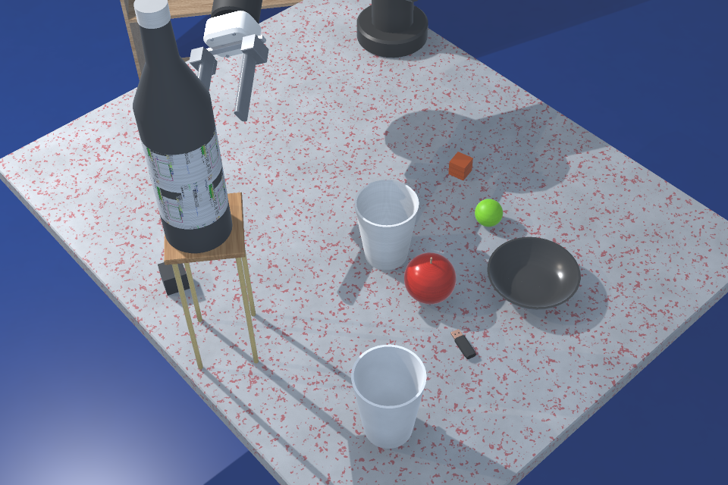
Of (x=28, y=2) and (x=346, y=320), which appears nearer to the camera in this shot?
(x=346, y=320)

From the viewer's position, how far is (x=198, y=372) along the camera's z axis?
123.5cm

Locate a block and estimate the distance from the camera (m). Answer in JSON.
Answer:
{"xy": [170, 278], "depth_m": 1.295}

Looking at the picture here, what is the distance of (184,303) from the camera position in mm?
1133

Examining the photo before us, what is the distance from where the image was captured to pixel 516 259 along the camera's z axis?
133.7cm

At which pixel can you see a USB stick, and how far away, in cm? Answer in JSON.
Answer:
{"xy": [463, 344], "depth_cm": 124.7}

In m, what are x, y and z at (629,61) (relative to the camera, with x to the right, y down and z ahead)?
(0.715, -0.490, 2.624)

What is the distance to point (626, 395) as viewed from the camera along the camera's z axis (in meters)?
1.942

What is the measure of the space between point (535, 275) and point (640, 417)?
28.51 inches

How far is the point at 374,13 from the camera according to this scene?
161.8cm

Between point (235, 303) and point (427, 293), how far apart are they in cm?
25.9

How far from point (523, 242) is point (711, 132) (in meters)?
1.307

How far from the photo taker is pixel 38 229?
7.389 ft

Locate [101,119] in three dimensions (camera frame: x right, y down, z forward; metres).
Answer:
(-0.417, -0.196, 1.550)

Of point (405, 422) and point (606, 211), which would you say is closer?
point (405, 422)

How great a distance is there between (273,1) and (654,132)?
3.267ft

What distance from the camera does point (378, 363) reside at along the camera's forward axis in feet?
3.731

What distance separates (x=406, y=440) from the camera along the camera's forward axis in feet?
3.821

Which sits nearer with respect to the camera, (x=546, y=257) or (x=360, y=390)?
(x=360, y=390)
